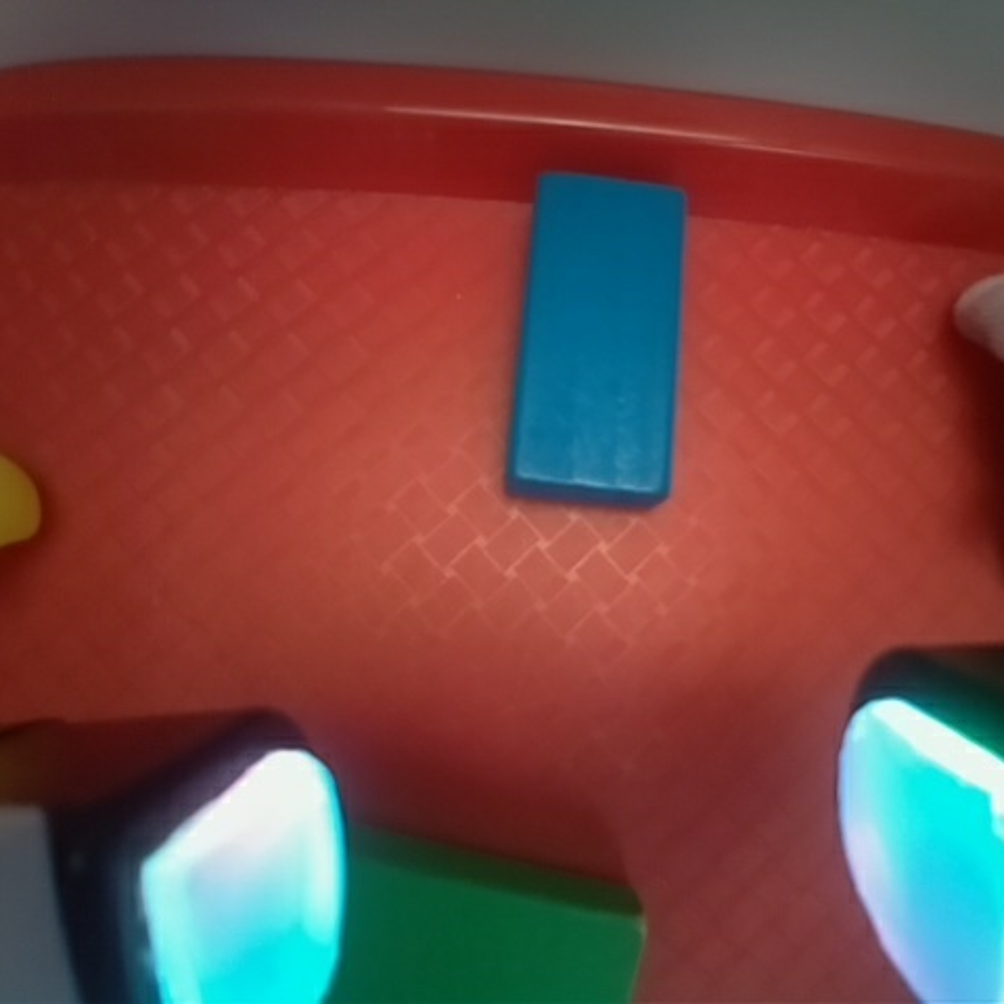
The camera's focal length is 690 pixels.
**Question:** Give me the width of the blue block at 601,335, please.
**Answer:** To fit around the blue block at 601,335, the fingers should spread 3.0 cm.

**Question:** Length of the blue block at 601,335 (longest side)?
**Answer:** The estimate for the length of the blue block at 601,335 is 6.4 cm.

